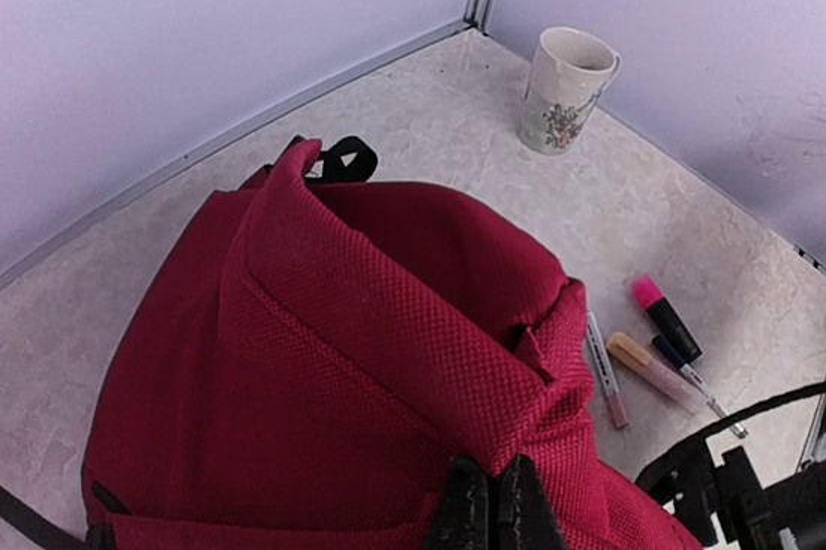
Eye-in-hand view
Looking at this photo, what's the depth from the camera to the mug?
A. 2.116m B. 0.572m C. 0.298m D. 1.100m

B.

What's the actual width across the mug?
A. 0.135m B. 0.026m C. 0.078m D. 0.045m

C.

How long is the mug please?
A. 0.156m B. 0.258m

A.

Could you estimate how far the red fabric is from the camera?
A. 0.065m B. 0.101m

B.

